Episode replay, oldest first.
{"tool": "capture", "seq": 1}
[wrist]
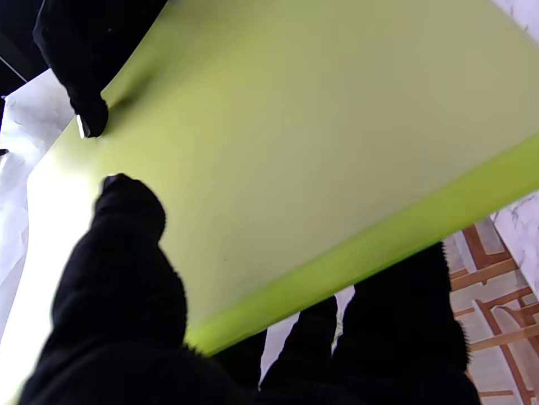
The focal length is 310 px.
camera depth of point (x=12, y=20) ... 2.9 m
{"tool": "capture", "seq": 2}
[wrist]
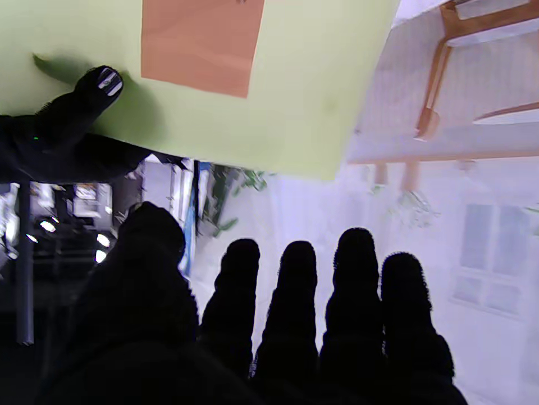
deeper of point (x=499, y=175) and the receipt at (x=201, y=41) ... point (x=499, y=175)
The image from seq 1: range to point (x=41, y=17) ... 0.2 m
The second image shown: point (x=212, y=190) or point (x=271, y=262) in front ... point (x=271, y=262)
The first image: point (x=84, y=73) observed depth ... 0.2 m
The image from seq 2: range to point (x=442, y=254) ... 0.5 m
